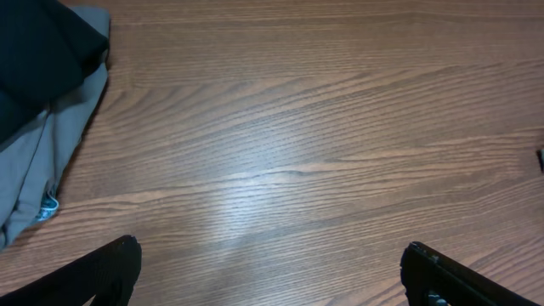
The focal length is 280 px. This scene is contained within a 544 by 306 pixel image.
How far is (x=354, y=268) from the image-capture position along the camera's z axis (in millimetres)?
340

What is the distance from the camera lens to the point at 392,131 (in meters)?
0.40

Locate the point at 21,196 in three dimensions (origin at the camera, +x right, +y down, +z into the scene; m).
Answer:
(-0.215, 0.037, 0.234)

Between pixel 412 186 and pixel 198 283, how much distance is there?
303 mm

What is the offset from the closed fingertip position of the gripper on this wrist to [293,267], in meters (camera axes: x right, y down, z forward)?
(0.025, 0.100, 0.229)

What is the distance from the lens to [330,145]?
36.8 centimetres

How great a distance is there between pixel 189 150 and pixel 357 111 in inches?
9.20

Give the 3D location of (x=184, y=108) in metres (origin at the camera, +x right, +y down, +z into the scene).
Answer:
(-0.109, -0.055, 0.337)

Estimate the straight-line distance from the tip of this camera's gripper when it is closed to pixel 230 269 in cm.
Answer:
23.9

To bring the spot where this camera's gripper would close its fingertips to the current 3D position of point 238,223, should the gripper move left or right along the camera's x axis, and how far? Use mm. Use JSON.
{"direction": "left", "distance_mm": 39}

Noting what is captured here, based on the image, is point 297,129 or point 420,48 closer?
point 297,129

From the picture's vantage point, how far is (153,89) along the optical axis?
0.33 metres

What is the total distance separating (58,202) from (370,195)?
355 mm

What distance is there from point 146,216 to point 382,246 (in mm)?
288

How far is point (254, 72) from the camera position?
368mm

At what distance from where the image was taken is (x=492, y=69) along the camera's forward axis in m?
0.47

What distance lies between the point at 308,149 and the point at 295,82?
94mm

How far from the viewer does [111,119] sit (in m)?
0.32

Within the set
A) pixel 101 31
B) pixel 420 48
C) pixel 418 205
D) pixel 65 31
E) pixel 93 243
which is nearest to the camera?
pixel 65 31

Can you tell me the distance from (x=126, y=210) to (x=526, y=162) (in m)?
0.58

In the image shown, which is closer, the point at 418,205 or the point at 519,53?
the point at 418,205

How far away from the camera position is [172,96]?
33.8 centimetres

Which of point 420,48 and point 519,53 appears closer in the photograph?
point 420,48

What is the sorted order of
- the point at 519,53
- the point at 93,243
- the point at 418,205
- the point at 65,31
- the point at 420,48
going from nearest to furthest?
the point at 65,31 < the point at 93,243 < the point at 418,205 < the point at 420,48 < the point at 519,53

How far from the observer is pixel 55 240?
0.915ft

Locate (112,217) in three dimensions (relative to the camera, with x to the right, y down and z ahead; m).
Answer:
(-0.172, 0.068, 0.295)

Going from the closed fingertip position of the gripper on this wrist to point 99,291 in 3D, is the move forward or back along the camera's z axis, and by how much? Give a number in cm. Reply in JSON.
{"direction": "back", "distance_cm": 2.0}
